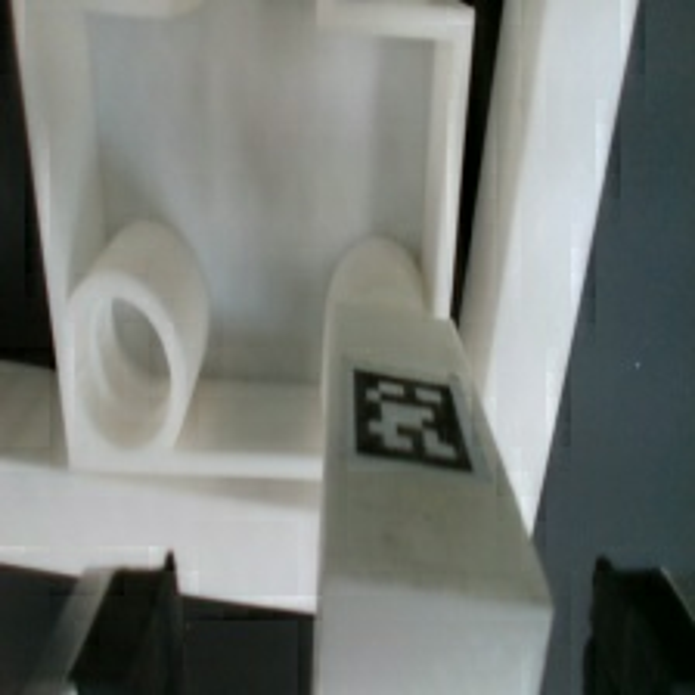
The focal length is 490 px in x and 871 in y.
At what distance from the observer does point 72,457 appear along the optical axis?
13.6 cm

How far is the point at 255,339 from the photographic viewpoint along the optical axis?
0.158m

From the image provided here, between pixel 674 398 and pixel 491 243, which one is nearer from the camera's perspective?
pixel 491 243

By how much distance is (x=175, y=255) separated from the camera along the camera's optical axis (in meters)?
0.140

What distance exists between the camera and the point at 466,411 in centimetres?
9.7

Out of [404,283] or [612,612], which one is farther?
[404,283]

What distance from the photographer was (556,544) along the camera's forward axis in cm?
18.1

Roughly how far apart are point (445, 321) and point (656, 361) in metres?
0.090

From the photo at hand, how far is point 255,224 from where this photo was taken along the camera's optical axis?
0.491 ft

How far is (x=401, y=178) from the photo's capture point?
0.147m

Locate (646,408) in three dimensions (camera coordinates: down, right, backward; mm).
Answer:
(13, 101, -169)

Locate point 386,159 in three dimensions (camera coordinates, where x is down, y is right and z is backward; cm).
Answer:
(-3.1, 1.0, -14.6)

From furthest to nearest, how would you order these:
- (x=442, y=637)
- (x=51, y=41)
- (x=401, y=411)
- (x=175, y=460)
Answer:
(x=175, y=460), (x=51, y=41), (x=401, y=411), (x=442, y=637)

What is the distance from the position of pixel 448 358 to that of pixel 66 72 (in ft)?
0.339

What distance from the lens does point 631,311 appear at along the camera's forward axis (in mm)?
161

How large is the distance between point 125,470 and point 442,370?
0.091 meters

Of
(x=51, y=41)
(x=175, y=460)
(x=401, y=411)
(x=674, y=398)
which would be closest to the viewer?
(x=401, y=411)

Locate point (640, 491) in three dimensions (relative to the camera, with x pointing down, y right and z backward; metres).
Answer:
(0.030, 0.104, -0.177)

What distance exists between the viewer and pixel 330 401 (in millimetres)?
95

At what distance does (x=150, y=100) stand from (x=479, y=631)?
0.394 feet

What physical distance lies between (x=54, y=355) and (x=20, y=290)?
0.015 metres

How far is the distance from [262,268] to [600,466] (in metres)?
0.124

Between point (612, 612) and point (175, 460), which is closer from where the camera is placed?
point (612, 612)
